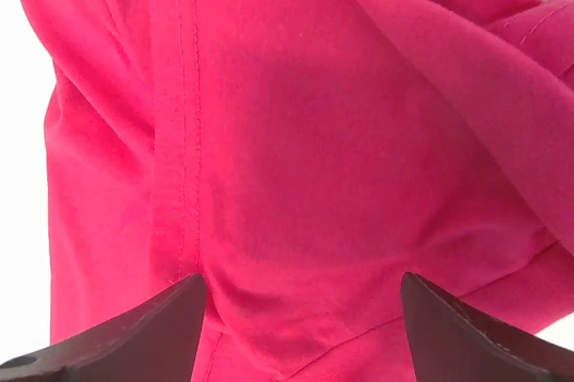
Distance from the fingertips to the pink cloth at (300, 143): two inches.
